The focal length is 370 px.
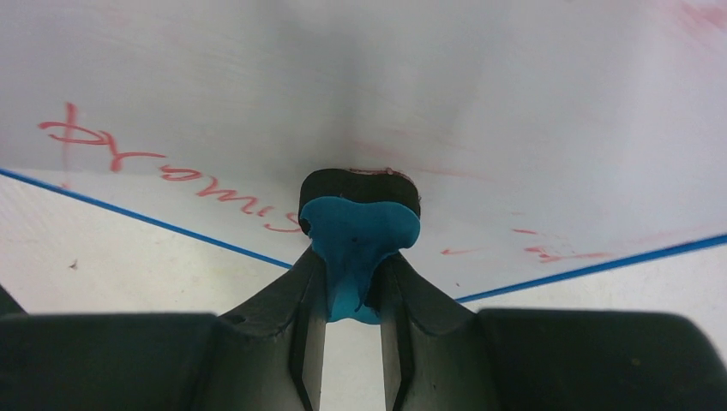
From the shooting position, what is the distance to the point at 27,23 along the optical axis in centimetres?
16.7

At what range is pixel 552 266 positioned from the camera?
25.6cm

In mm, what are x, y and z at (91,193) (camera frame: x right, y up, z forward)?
(-141, 6, 192)

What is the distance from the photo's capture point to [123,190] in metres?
0.195

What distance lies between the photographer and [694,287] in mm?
286

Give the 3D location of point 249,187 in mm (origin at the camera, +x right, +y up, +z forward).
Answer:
(-61, 9, 206)

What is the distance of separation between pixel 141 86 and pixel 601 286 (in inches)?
12.61

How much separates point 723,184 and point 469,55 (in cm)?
21.7

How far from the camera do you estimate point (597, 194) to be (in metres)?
0.245

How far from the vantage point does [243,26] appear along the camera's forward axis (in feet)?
0.596

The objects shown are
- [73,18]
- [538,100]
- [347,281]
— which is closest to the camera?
[347,281]

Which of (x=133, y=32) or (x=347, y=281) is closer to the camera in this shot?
(x=347, y=281)

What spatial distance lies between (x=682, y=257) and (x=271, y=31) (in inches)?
12.79

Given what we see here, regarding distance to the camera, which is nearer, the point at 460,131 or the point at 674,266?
the point at 460,131

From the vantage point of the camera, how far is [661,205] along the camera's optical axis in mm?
257

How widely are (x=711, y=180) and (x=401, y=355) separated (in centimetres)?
30.2

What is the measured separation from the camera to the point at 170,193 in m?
0.199

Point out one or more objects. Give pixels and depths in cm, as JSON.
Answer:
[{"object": "small blue eraser", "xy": [356, 235], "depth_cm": 11.5}]
